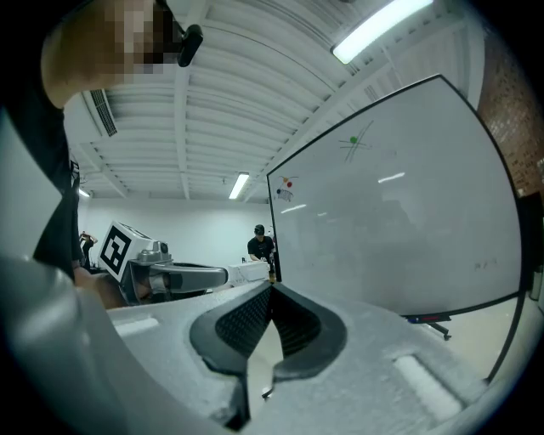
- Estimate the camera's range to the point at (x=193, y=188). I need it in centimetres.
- The point at (x=193, y=188) sits about 313.5 cm away.
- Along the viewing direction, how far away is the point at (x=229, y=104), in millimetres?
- 1283 mm or so.
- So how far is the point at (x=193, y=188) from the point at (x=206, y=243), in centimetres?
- They're about 156.1 cm apart.
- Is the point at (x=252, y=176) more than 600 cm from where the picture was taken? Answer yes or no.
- No.
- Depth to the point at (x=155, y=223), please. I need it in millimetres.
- I'd estimate 2737 mm.
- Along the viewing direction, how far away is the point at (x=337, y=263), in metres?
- The point at (x=337, y=263) sits about 0.519 m away.
